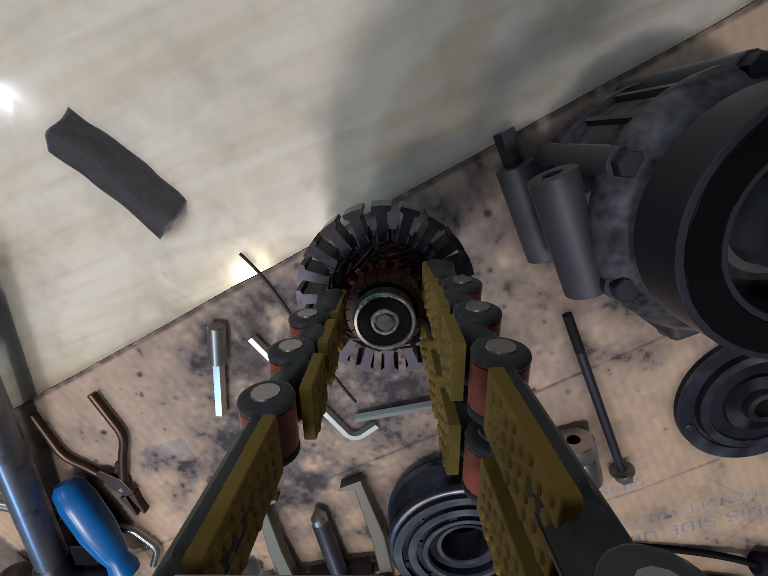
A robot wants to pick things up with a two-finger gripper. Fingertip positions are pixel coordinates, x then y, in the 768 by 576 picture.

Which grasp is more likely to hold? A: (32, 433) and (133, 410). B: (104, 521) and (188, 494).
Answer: A

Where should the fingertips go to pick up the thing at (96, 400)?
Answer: [[43, 445], [127, 406]]

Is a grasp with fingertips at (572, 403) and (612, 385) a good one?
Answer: Yes

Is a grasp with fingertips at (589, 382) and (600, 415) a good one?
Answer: No

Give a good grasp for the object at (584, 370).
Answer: [[575, 405], [613, 390]]

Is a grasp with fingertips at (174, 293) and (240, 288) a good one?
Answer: No

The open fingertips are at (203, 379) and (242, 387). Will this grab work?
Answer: Yes

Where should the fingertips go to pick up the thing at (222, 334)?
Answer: [[201, 366], [245, 369]]

